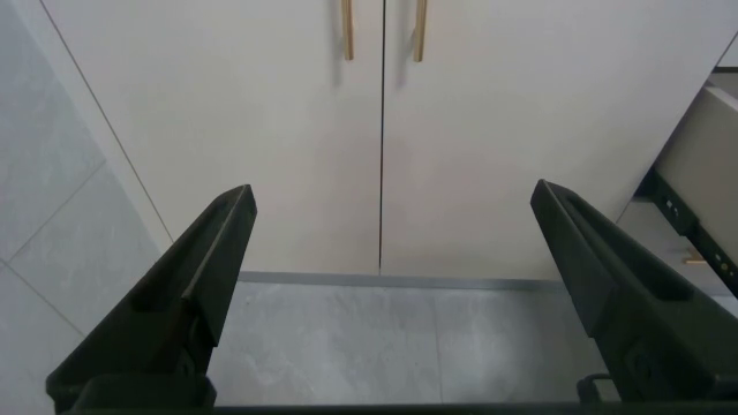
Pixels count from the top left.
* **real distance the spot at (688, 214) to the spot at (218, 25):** 0.68 meters
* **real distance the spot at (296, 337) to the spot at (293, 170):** 0.42 meters
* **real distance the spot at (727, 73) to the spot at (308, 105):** 0.55 meters
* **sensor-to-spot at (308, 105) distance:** 0.52 meters
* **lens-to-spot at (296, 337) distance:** 0.84 meters
